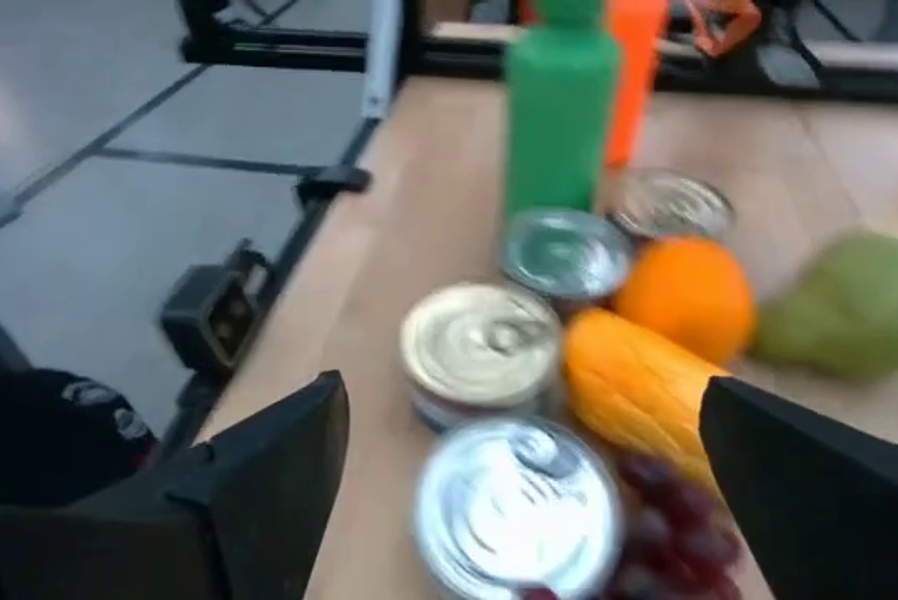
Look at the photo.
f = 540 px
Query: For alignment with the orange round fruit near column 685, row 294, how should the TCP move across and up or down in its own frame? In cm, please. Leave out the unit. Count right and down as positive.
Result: 10.1, 4.0
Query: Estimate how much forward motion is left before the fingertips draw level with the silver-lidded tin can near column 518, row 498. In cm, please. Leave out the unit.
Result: 9.1
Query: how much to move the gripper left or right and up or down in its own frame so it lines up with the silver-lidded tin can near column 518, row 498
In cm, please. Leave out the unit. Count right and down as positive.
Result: 0.9, 10.3
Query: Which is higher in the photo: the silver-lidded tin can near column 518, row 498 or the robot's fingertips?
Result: the robot's fingertips
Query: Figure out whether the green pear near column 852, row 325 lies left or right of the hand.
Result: right
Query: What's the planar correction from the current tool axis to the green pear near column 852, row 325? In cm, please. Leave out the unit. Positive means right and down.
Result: 18.8, 5.3
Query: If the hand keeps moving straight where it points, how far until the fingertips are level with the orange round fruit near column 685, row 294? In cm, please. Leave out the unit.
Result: 17.2
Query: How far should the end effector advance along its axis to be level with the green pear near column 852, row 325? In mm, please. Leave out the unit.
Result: 164
